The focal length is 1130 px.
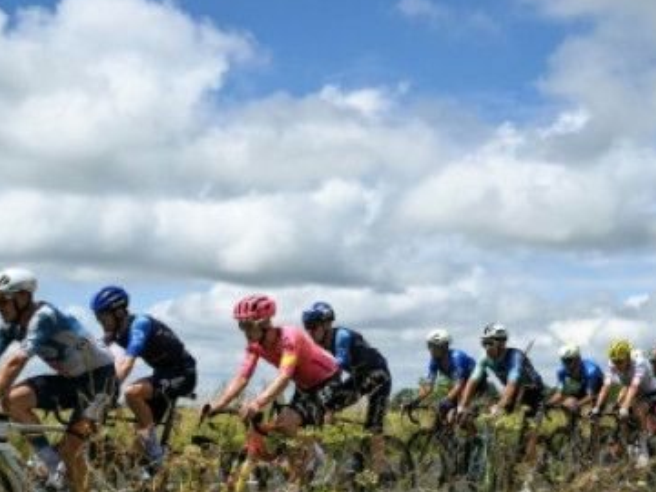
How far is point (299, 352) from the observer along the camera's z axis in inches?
342

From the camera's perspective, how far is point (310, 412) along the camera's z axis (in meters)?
7.94

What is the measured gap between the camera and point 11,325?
25.8ft

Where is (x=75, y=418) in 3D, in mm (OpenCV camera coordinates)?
(-1622, 1119, 7380)

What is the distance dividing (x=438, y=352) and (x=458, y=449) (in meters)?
3.26

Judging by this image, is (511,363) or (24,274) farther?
(511,363)

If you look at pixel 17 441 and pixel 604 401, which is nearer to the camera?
pixel 17 441

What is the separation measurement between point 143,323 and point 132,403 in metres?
0.67

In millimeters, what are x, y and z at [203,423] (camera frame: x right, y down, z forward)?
(-902, 1301, 8254)

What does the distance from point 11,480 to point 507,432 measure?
325cm

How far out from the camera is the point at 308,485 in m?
5.77

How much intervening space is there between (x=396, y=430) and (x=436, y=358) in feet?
5.49

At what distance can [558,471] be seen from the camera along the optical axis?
8.39m

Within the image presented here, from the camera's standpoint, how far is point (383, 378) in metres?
9.99

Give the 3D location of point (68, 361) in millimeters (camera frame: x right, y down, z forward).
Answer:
(-1789, 809, 7932)

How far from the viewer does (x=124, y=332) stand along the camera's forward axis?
895cm

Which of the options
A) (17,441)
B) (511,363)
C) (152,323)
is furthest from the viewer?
(511,363)

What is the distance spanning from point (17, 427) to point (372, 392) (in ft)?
12.1

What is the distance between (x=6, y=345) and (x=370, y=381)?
120 inches

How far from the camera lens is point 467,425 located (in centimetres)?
1073

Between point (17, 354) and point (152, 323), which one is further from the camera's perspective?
point (152, 323)

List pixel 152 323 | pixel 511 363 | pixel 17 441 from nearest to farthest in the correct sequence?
pixel 17 441 < pixel 152 323 < pixel 511 363

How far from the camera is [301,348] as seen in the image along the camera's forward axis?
8790 mm
